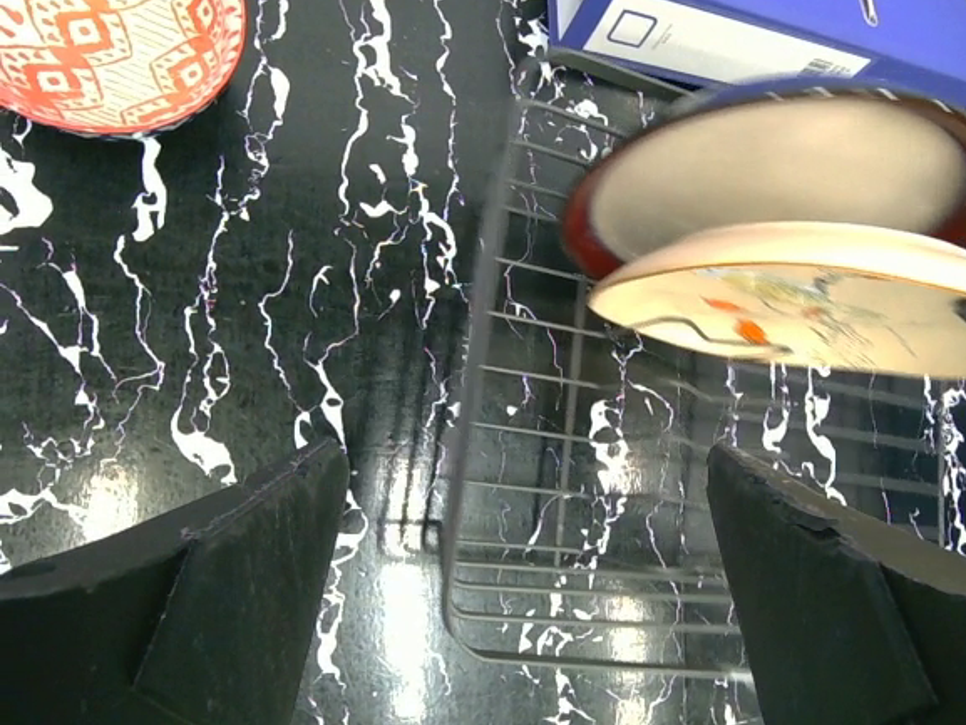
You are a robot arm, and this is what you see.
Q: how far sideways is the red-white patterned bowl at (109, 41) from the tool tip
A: It's 0.200 m to the left.
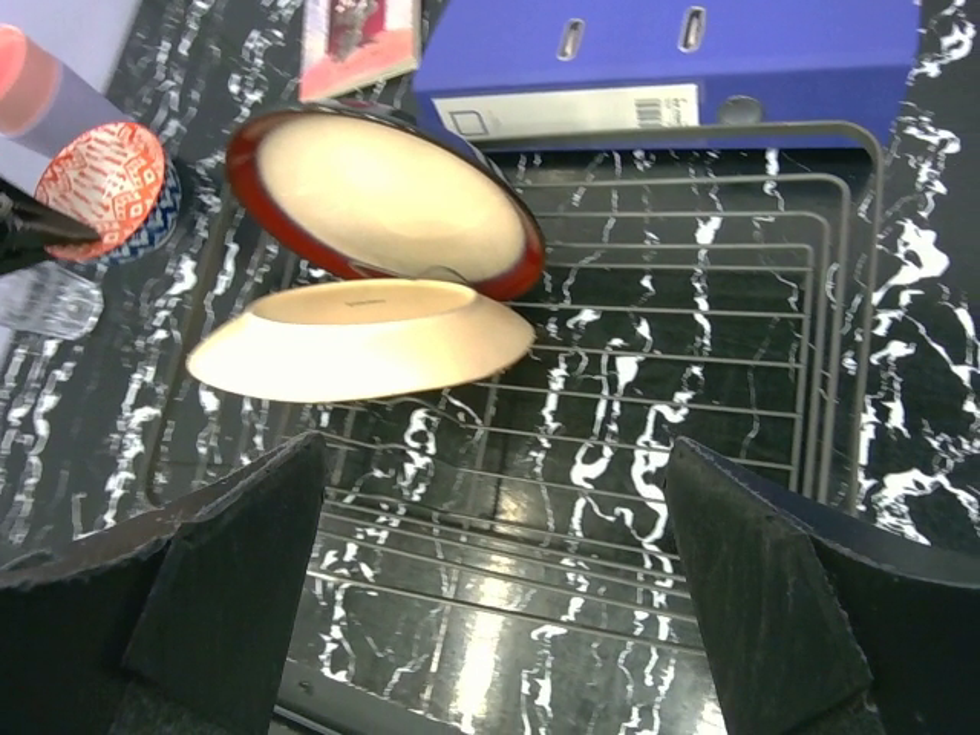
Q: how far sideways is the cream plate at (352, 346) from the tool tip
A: It's 0.067 m to the left.
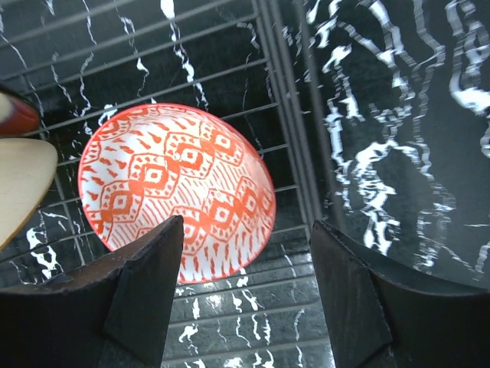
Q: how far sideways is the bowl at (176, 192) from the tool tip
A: It's 0.049 m to the left.
